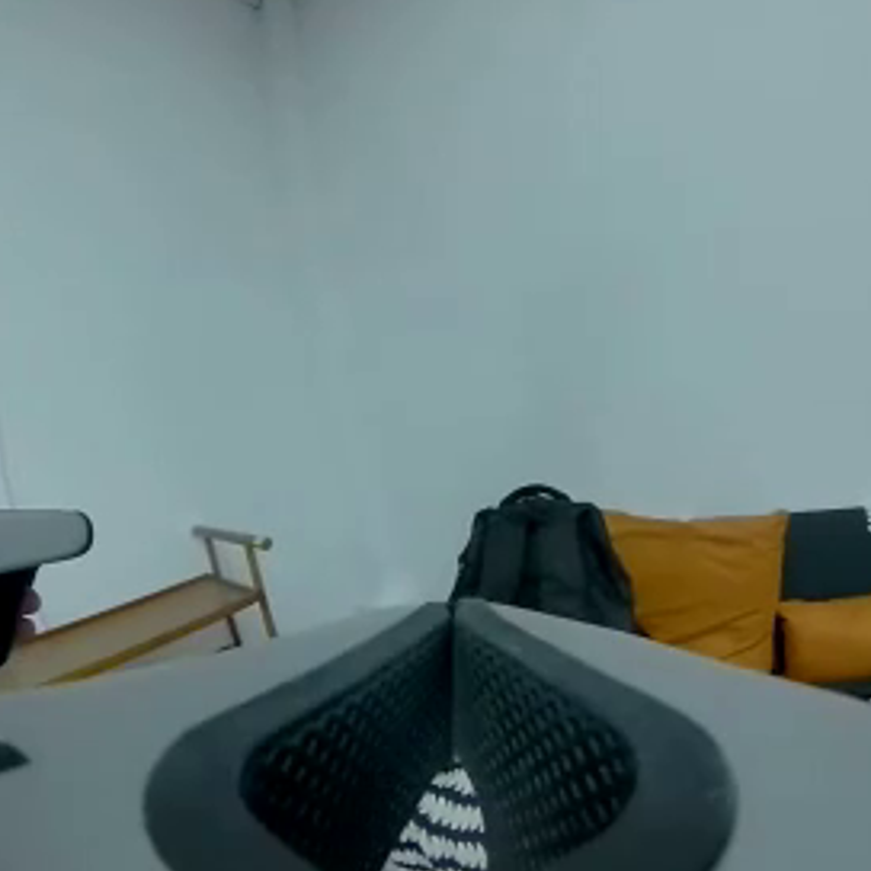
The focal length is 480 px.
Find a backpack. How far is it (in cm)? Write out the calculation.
Pixel: (533, 558)
Edges: (467, 539), (619, 564)
Apparent span = √((619 − 467)² + (564 − 539)²) = 154 px
Real span ≈ 27.8 cm
Distance from the camera = focal length × real span / apparent span = 480 × 27.8 / 154 = 86.6 cm
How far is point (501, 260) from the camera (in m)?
1.11
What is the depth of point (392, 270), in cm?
128.1
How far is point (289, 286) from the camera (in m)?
1.44
